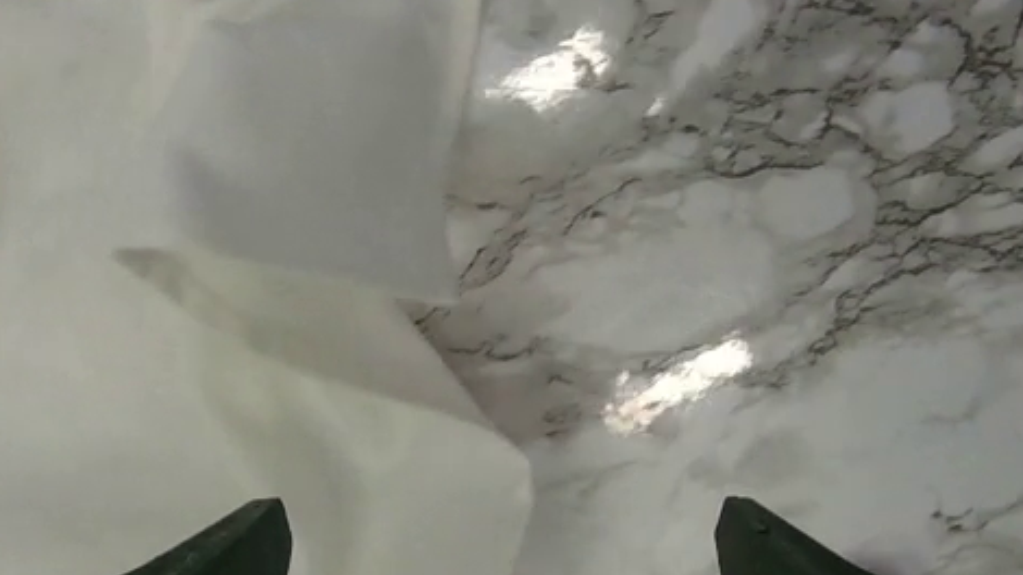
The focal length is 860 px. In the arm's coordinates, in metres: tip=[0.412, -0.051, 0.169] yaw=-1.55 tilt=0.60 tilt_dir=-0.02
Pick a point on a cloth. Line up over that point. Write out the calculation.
Cloth: at (29, 194)
Spot straight below the gripper: (505, 348)
Offset right in the picture ≈ -0.152 m
Offset up in the picture ≈ 0.054 m
Picture right, in the arm's axes = (cos(yaw), sin(yaw)) = (cos(-1.55), sin(-1.55)) = (0.021, -1.000)
Picture up, in the arm's axes = (-sin(yaw), cos(yaw)) = (1.000, 0.021)
Move = offset right * picture right + offset up * picture up = -0.152 * (0.021, -1.000) + 0.054 * (1.000, 0.021) = (0.051, 0.153) m
New position = tip + move = (0.412, -0.051) + (0.051, 0.153) = (0.463, 0.102) m
Distance to move = sqrt(0.051^2 + 0.153^2) = 0.161 m
Lined up to begin with (within 0.02 m)? 0.161 >= 0.02, so no
